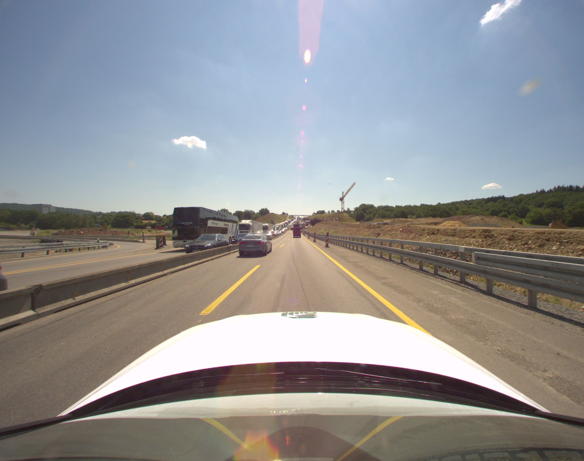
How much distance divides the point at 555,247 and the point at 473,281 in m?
7.57

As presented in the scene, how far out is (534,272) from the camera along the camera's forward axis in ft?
14.3

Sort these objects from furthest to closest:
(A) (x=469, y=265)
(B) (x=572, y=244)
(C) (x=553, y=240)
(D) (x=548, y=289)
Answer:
(C) (x=553, y=240), (B) (x=572, y=244), (A) (x=469, y=265), (D) (x=548, y=289)

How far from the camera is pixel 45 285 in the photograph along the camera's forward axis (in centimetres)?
407

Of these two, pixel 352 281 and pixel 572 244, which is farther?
pixel 572 244

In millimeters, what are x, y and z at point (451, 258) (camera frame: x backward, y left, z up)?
(-7251, -5147, -975)

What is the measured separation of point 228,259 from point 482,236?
55.9 feet

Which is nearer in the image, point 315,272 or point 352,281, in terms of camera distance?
point 352,281

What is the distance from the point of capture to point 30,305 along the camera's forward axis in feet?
12.7

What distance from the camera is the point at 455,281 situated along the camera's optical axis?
6.90 meters

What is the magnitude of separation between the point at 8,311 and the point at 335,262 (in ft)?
32.9

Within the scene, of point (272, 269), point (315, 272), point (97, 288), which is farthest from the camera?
point (272, 269)

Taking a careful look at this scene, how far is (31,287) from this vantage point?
389 cm

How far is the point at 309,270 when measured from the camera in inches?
342

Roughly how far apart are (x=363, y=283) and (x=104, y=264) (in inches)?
499

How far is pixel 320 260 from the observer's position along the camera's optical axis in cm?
1203

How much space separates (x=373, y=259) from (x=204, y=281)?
30.4 feet

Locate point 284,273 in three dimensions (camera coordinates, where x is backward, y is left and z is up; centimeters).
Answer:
(-811, 42, -162)

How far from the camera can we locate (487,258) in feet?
18.2

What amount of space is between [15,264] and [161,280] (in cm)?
321

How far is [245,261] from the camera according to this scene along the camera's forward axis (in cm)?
1158

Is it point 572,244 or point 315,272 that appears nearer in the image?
point 315,272

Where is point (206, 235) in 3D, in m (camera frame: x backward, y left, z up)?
(-16.74, 6.88, -0.46)
